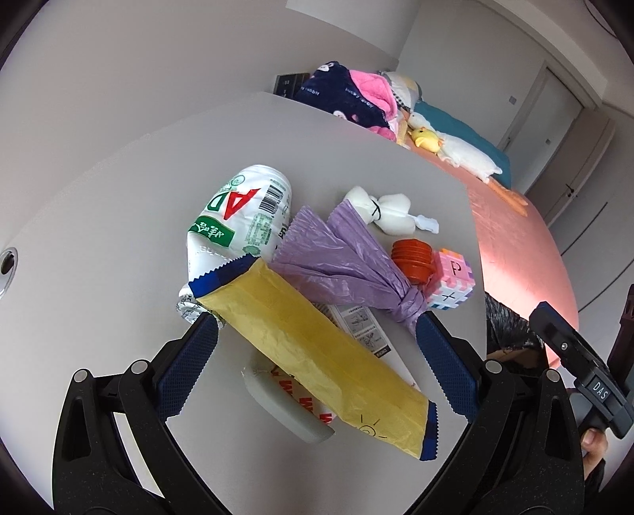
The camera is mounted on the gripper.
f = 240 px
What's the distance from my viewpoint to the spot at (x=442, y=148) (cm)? approx. 136.5 cm
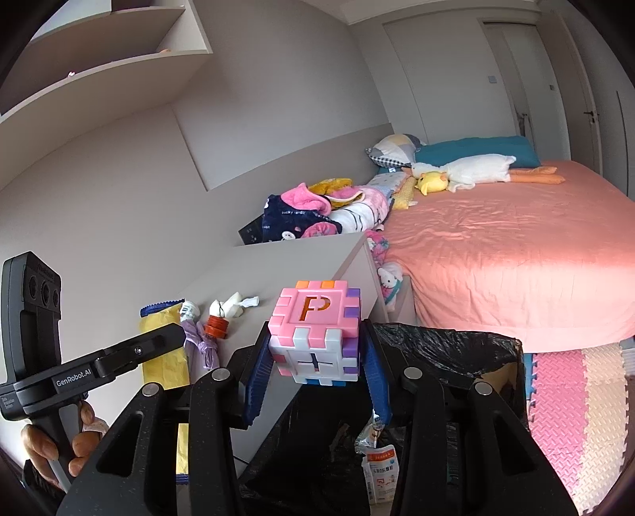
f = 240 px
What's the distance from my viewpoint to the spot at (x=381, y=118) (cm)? approx. 226.0 cm
